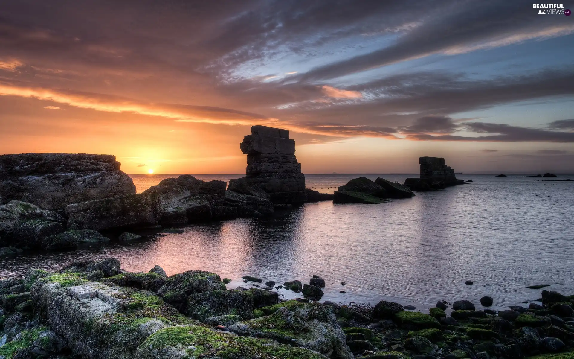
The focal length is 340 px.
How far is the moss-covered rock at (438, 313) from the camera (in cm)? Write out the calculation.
Opposite edges: (430, 308), (445, 317)
True span ≈ 30.8 cm
Span in the image = √((445 − 430)² + (317 − 308)²) = 17 px
Distance = focal length × true span ÷ span in the image = 340 × 30.8 ÷ 17 = 616.0 cm
